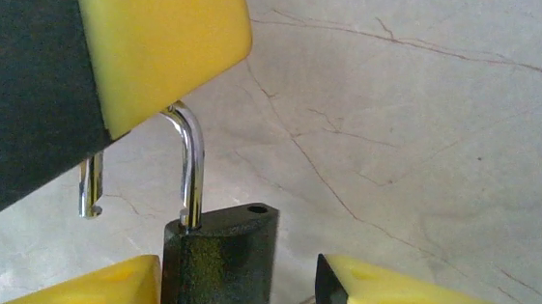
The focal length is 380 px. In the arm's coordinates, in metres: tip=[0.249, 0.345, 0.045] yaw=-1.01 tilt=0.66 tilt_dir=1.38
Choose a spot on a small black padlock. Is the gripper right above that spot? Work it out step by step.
Small black padlock: at (216, 275)
Where the gripper would land: (239, 274)
Gap right in the picture: about 0.001 m
Gap up in the picture: about 0.004 m
Picture right, in the arm's axes = (cos(yaw), sin(yaw)) = (cos(-1.01), sin(-1.01)) = (0.532, -0.847)
Picture up, in the arm's axes = (-sin(yaw), cos(yaw)) = (0.847, 0.532)
Move = gap right * picture right + gap up * picture up = 0.001 * (0.532, -0.847) + 0.004 * (0.847, 0.532) = (0.004, 0.001) m
Target = tip + move = (0.249, 0.345) + (0.004, 0.001) = (0.253, 0.346) m
Distance to move = sqrt(0.004^2 + 0.001^2) = 0.004 m
Lined up (within 0.02 m)? 0.004 < 0.02, so yes
